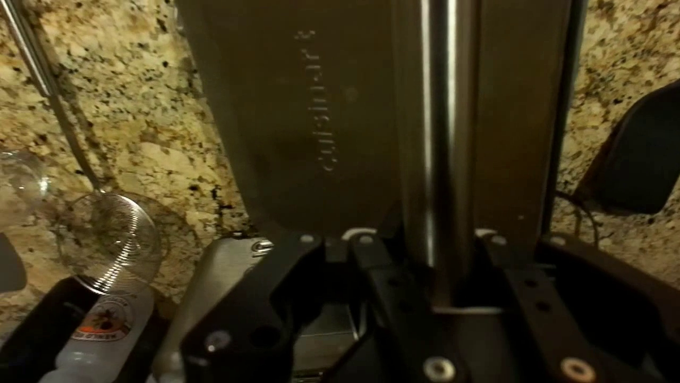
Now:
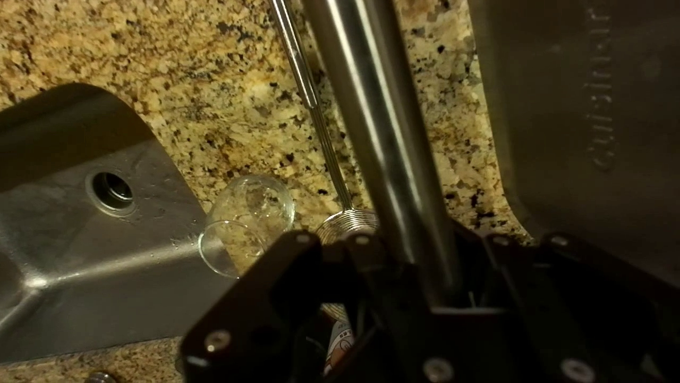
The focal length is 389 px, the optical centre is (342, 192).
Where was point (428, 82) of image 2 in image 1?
[159, 90]
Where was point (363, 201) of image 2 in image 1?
[119, 184]
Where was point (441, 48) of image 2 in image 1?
[165, 63]
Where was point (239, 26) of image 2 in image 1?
out of view
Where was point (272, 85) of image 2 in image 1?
[15, 69]
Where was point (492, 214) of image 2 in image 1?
[230, 206]
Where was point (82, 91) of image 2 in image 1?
out of view
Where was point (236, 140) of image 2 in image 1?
out of view
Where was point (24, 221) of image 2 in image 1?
out of view
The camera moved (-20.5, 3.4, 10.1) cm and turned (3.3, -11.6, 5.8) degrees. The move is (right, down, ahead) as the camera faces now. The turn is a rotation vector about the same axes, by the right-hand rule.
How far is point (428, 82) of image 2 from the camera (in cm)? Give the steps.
Same point in image 1: (159, 90)
Lens distortion: small
With the camera's turn undone = (159, 90) rotated by (-3.3, 11.6, -5.8) degrees = (242, 134)
Disparity in x = 242 - 428 = -186 px
Pixels from centre = 242 - 342 = -100 px
Depth = (focal length * move right - pixels from centre * move ahead) / disparity = (389 * (-20.5) - (-100) * 10.1) / (-186) = (-7974.5 - (-1010)) / (-186) = -6964.5 / (-186) = 37.4 cm
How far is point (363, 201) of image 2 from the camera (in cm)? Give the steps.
Same point in image 1: (119, 184)
Lens distortion: small
With the camera's turn undone = (119, 184) rotated by (-3.3, 11.6, -5.8) degrees = (215, 223)
Disparity in x = 215 - 363 = -148 px
Pixels from centre = 215 - 342 = -127 px
Depth = (focal length * move right - pixels from centre * move ahead) / disparity = (389 * (-20.5) - (-127) * 10.1) / (-148) = (-7974.5 - (-1282.7)) / (-148) = -6691.8 / (-148) = 45.2 cm
